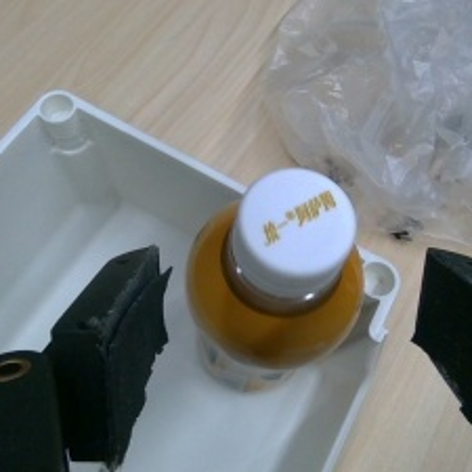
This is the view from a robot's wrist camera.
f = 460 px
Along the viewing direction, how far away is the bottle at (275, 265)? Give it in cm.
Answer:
10.7
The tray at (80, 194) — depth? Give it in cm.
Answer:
27.6
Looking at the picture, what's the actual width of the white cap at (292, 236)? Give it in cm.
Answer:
2.9
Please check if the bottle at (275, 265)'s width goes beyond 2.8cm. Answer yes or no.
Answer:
yes
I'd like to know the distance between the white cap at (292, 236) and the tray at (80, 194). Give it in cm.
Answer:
20.5
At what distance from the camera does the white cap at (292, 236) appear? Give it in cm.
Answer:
10.9
